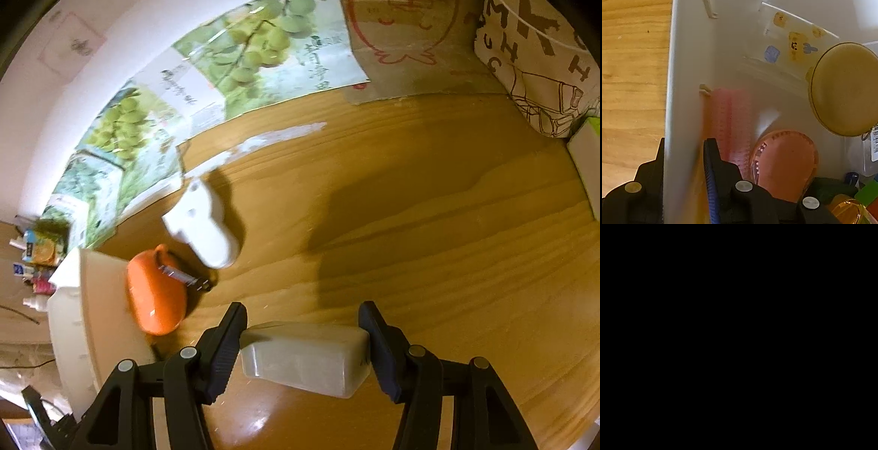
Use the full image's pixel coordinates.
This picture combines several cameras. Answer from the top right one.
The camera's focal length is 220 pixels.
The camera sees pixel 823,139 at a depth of 16.3 cm.
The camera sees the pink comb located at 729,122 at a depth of 14.9 cm.
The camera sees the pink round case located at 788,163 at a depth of 15.0 cm.
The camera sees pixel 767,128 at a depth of 16.1 cm.
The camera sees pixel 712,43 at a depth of 15.7 cm.
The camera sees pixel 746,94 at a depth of 15.9 cm.
